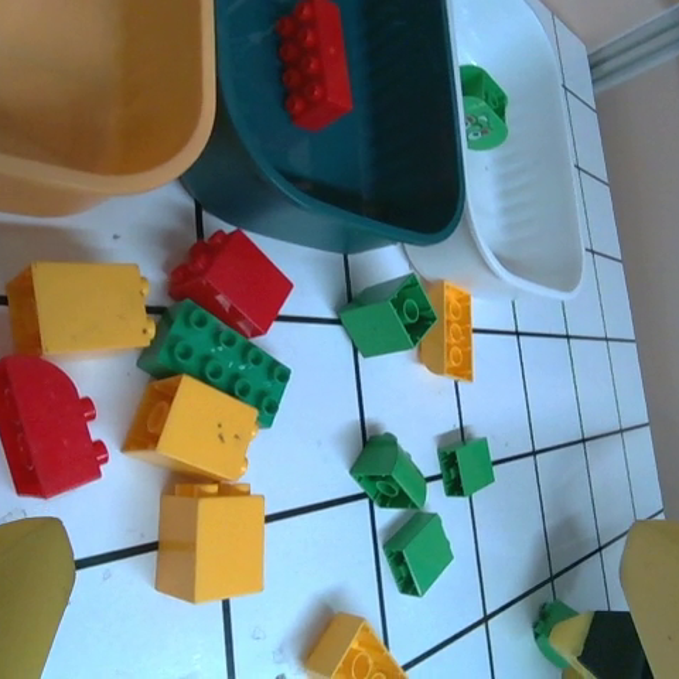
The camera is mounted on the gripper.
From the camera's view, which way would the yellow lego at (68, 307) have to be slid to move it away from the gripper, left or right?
left

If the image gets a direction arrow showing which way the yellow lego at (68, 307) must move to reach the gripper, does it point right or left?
right

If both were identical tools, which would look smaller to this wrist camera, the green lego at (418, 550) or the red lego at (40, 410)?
the green lego

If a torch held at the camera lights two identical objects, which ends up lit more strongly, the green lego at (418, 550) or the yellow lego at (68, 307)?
the yellow lego

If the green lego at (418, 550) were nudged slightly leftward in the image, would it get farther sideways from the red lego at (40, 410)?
no

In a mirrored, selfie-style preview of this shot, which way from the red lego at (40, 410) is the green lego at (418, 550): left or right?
left

